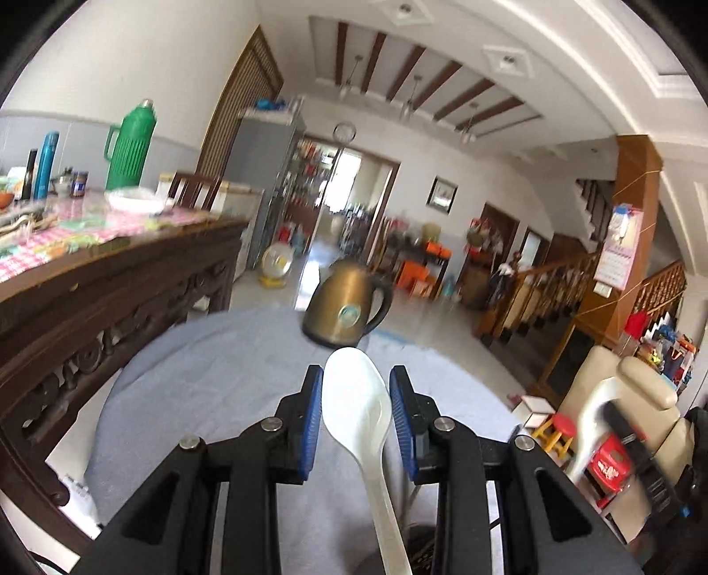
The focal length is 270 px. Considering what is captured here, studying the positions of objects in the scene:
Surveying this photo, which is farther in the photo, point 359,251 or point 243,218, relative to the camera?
point 359,251

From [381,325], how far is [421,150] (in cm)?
339.7

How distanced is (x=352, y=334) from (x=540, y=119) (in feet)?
10.475

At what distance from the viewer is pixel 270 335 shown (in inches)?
24.43

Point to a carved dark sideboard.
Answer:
[110, 287]

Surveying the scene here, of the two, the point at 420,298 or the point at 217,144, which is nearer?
the point at 217,144

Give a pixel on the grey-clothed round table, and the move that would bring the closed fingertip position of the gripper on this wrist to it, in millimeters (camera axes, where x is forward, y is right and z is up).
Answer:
(211, 390), offset (261, -234, -110)

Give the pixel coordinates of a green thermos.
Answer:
(128, 146)

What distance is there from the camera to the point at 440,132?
3.675 metres

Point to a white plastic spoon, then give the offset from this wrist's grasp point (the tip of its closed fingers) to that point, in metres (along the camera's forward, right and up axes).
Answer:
(357, 408), offset (-0.009, 0.002, -0.015)

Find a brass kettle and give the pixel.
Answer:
(344, 309)

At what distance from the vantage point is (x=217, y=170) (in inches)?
92.01

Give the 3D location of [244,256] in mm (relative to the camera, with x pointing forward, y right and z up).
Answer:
(2492, -1065, 459)

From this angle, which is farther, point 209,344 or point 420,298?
point 420,298

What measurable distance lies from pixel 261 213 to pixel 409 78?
8.025 feet

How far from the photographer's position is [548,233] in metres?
4.680

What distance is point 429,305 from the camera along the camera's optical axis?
394.3 centimetres

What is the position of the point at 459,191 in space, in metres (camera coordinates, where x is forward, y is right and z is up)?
(4.394, 1.960, 2.055)

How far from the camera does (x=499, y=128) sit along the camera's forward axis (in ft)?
8.980

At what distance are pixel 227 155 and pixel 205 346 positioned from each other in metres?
2.793

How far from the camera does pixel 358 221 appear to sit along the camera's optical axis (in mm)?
4773

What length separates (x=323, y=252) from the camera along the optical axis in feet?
15.083
